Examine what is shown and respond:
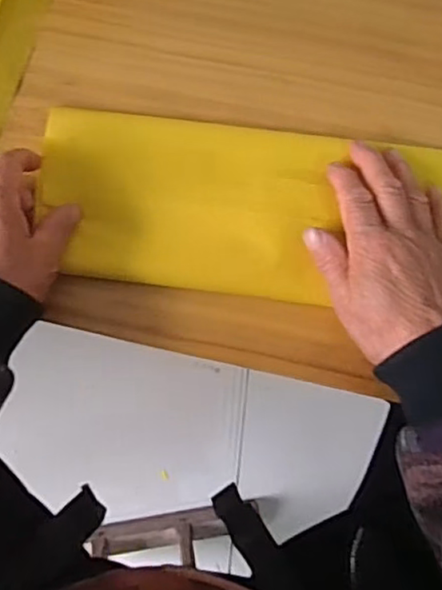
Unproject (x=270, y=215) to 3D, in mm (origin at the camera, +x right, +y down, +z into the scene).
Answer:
(33, -57, 397)

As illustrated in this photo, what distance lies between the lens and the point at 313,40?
1.457 feet

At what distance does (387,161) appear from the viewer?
0.41 m

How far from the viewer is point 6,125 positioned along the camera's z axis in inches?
16.01

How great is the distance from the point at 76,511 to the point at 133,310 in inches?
7.98

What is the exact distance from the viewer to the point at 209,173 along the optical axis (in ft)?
1.31

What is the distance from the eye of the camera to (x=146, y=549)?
2.600 feet

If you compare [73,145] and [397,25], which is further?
[397,25]

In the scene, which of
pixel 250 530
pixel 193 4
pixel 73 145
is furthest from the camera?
pixel 250 530

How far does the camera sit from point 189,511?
0.84m

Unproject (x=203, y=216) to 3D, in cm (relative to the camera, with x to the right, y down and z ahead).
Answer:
(-1.3, -5.7, 39.9)

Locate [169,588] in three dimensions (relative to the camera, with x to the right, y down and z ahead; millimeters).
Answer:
(-32, 165, 376)

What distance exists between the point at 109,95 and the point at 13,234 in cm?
14.7

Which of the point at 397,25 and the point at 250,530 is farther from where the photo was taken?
the point at 250,530

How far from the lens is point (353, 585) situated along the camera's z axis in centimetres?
43.7

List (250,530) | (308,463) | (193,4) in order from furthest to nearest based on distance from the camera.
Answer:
(308,463)
(250,530)
(193,4)

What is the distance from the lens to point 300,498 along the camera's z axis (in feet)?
2.76

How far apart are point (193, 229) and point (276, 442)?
529 millimetres

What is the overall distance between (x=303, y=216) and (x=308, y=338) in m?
0.08

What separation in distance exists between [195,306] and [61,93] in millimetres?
190

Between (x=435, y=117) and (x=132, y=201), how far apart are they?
0.23 m

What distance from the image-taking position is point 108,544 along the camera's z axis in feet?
2.62
